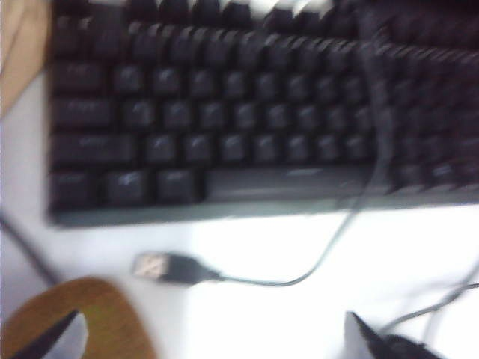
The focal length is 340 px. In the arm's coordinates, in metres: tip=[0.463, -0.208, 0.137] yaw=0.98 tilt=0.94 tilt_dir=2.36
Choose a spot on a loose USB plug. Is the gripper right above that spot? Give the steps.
Loose USB plug: pixel (166, 268)
Where the gripper would land: (178, 320)
Gap right in the picture ≈ -0.009 m
Gap up in the picture ≈ 0.026 m
Picture right, in the arm's axes = (cos(yaw), sin(yaw)) = (cos(0.98), sin(0.98)) = (0.557, 0.830)
Picture up, in the arm's axes = (-sin(yaw), cos(yaw)) = (-0.830, 0.557)
Move = gap right × picture right + gap up × picture up = -0.009 × (0.557, 0.830) + 0.026 × (-0.830, 0.557) = (-0.027, 0.007) m
Target = tip + move = (0.463, -0.208) + (-0.027, 0.007) = (0.436, -0.201) m
Length of the move = √((-0.027)² + 0.007²) = 0.028 m
Lined up (within 0.02 m)? 0.028 ≥ 0.02, so no
